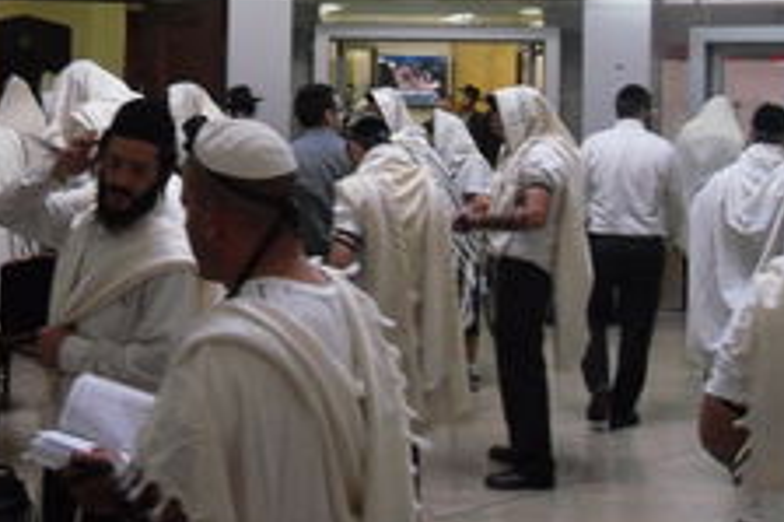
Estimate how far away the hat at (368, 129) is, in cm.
540.0
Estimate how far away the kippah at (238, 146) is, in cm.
220.0
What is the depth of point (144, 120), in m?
3.342
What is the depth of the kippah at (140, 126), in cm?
340.0
